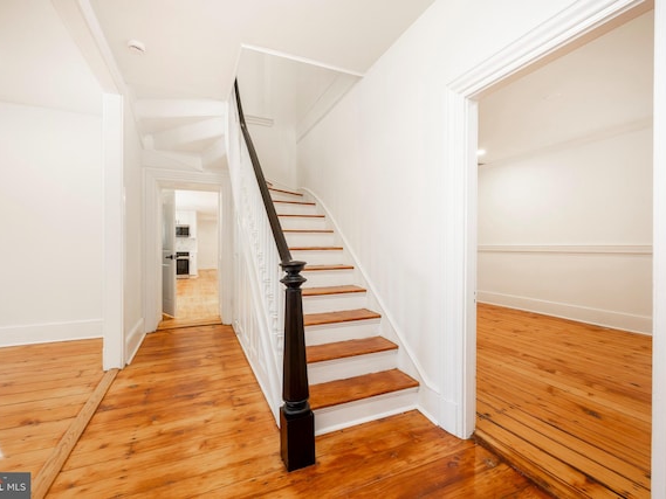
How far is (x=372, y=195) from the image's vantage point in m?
2.57

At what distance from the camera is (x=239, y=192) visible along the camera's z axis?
2.99 meters

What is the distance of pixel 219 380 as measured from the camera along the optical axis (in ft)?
7.75

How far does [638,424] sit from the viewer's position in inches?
70.3

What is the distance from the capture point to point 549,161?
4394 mm

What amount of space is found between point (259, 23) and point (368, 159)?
1.29 meters

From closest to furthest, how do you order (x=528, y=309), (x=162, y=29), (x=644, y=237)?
(x=162, y=29) → (x=644, y=237) → (x=528, y=309)

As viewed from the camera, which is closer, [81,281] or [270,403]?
[270,403]

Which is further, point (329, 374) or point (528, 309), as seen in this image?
point (528, 309)

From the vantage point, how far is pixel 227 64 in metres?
2.48

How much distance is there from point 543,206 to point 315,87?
3.82 m

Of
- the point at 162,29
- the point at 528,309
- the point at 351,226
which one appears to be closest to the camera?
the point at 162,29

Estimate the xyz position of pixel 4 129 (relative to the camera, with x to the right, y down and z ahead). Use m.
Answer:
(-3.49, -1.28, 2.95)

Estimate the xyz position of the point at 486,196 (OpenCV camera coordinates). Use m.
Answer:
(2.80, -0.97, 5.40)

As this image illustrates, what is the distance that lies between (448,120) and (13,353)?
14.4 ft

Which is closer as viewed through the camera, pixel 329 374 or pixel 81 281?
pixel 329 374

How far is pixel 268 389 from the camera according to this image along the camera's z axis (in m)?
2.00

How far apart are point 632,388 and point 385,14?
3225mm

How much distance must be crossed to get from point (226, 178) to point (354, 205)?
2104 millimetres

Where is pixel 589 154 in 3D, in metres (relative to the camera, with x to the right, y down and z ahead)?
(3.39, -1.26, 3.95)

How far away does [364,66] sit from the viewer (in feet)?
8.33

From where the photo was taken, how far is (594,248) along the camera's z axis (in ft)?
12.9

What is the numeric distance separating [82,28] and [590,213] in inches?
217
